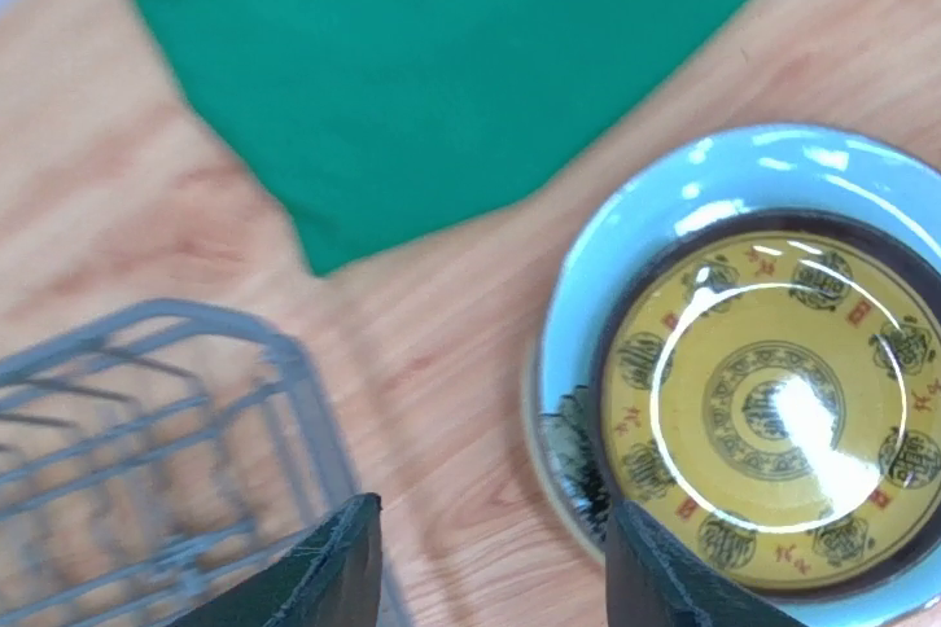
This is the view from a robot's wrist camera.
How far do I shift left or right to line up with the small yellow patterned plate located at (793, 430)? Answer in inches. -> right: 4.6 inches
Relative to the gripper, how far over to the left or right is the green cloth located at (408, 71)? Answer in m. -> left: 0.038 meters
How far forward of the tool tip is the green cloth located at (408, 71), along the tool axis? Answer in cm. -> about 24.6 centimeters
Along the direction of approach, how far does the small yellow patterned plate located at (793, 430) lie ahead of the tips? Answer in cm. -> about 12.7 centimeters
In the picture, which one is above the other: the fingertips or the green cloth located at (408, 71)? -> the green cloth located at (408, 71)
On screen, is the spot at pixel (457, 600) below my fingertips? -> yes
